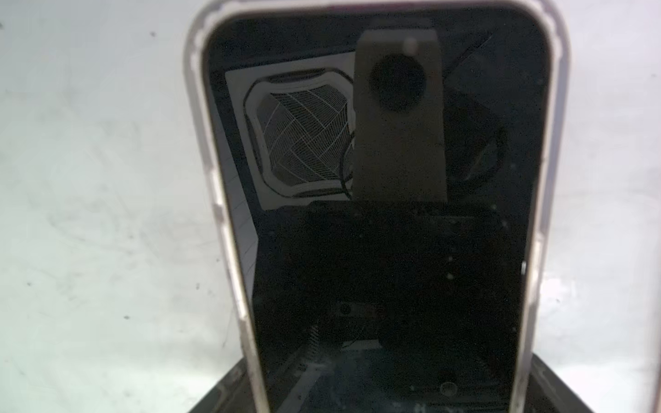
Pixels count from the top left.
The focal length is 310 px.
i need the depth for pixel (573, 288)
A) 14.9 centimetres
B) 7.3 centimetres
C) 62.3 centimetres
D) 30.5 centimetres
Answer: B)
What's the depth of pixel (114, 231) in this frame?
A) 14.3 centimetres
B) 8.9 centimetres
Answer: B)
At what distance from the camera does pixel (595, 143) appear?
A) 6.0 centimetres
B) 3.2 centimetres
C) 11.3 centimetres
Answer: A)
